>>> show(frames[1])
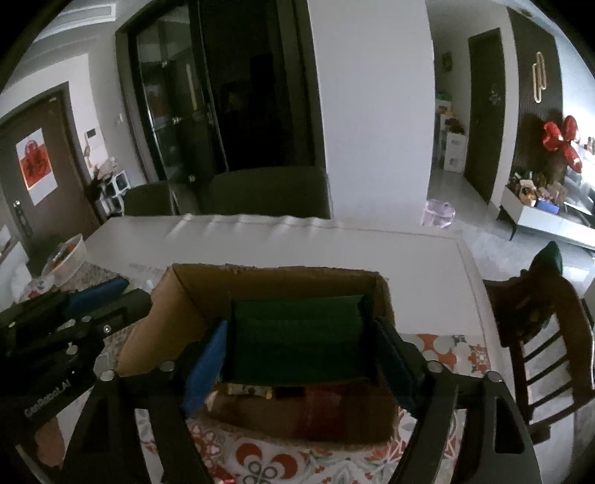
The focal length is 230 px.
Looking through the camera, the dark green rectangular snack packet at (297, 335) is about 0.113m away.
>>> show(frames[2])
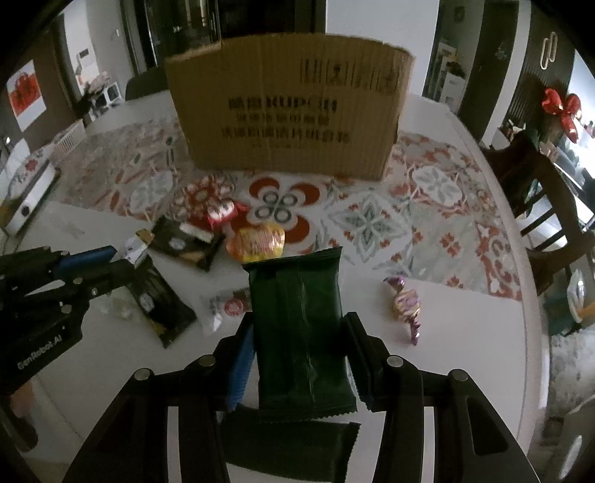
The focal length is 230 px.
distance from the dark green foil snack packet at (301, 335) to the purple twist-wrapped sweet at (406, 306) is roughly 0.090m
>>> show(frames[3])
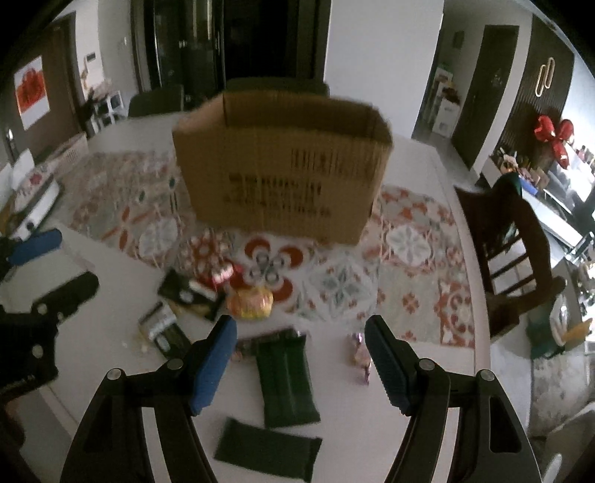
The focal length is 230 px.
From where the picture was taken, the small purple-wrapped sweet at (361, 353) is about 0.203m away.
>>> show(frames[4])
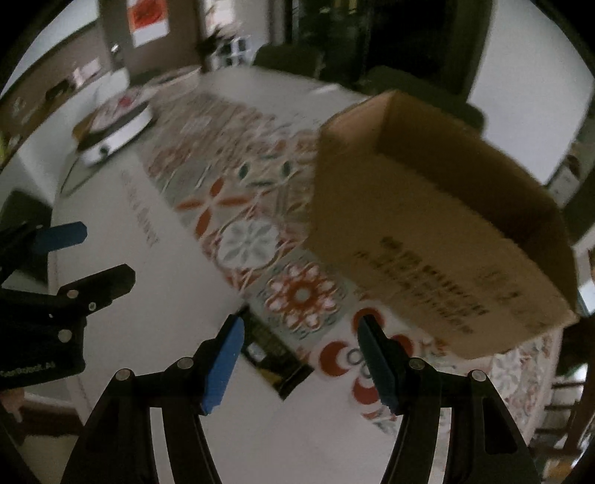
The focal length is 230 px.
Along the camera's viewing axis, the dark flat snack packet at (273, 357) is 0.189m out.
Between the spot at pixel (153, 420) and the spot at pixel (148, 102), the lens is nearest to the spot at pixel (153, 420).
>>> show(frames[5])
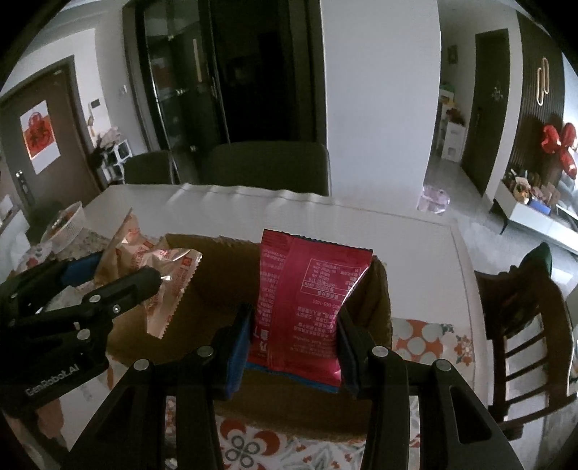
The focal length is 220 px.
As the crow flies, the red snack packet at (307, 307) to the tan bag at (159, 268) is 0.093m.
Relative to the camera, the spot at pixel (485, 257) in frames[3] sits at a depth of 0.441m.
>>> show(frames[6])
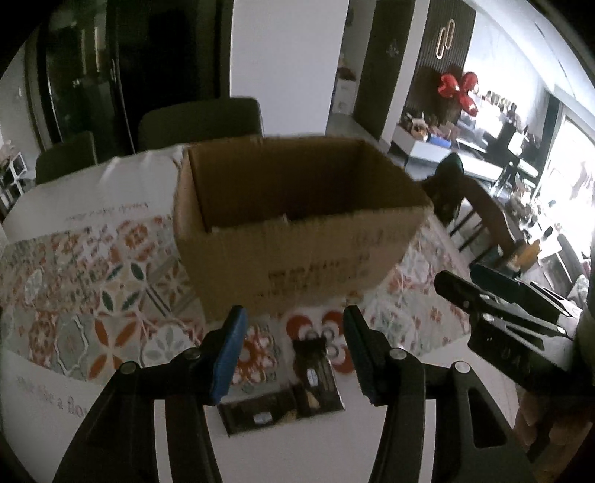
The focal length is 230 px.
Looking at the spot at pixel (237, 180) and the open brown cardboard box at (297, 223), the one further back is the spot at pixel (237, 180).
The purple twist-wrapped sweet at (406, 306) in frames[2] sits 0.150m from the camera.
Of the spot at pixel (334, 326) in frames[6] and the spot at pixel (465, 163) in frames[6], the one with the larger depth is the spot at pixel (465, 163) in frames[6].
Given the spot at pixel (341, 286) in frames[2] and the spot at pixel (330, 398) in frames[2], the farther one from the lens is the spot at pixel (341, 286) in frames[2].
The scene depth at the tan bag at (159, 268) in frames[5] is 0.120m.
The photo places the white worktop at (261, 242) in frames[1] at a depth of 0.512m.
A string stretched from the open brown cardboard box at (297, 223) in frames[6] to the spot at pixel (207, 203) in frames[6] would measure 0.177m.
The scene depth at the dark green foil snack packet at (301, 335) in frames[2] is 0.101m.
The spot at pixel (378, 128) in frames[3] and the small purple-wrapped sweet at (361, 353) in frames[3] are 0.259m apart.
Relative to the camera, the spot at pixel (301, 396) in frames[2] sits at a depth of 0.091m.
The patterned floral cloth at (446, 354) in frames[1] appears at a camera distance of 0.257m.
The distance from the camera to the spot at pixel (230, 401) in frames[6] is 0.194m.
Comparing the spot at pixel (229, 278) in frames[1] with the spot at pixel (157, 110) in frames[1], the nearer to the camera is the spot at pixel (229, 278) in frames[1].
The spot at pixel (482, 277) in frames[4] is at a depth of 0.111m.
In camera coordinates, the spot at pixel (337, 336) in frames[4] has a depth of 0.209m.
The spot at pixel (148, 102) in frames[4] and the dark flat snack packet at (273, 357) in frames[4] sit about 0.687m from each other.
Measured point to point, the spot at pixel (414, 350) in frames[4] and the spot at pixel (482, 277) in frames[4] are 0.121m apart.
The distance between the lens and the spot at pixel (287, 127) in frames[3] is 0.309m.
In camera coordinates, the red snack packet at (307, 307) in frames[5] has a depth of 0.098m.
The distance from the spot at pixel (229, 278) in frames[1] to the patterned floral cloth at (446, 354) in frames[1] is 0.305m.
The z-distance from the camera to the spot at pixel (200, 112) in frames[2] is 0.184m.
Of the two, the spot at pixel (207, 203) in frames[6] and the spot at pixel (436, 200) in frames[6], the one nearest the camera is the spot at pixel (207, 203) in frames[6].
